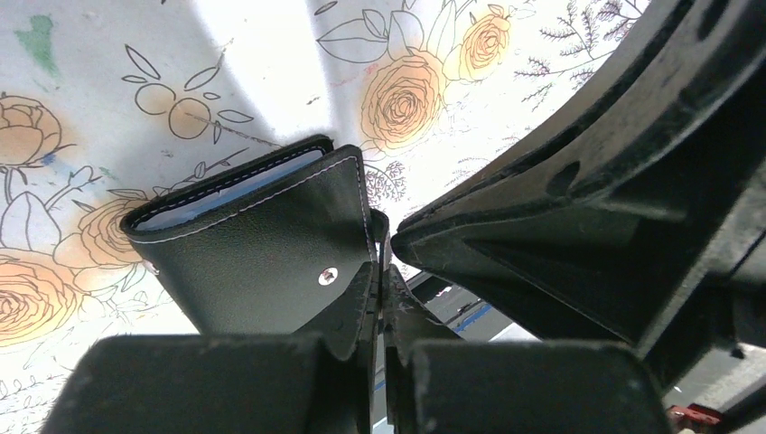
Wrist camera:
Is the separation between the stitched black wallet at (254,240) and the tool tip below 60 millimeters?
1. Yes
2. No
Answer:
1.
